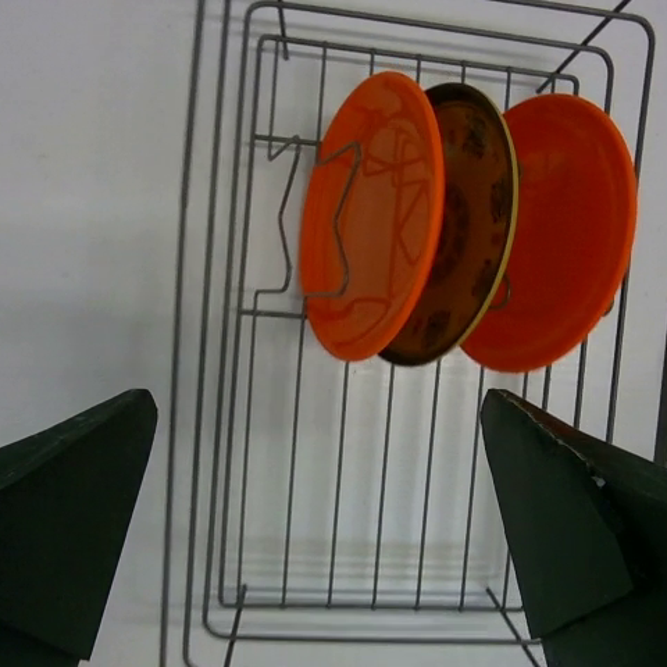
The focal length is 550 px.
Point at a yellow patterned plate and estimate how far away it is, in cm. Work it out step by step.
Location: (478, 149)
Edge pixels: (436, 357), (482, 94)
Span in the image = sqrt((482 - 436)^2 + (357 - 94)^2) = 267 px
Real span ≈ 12.9 cm
Distance = focal length * real span / span in the image = 550 * 12.9 / 267 = 26.6 cm
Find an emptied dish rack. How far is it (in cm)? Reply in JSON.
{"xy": [346, 524], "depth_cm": 37.2}
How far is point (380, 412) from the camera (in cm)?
37.0
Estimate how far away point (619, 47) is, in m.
0.377
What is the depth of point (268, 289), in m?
0.358
